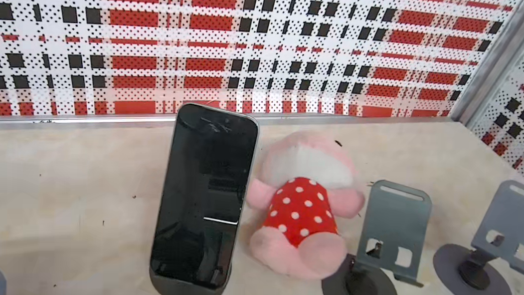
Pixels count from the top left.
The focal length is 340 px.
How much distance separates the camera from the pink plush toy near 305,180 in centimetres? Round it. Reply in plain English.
As far as I can tell, the pink plush toy near 305,180 is 38 centimeters from the camera.
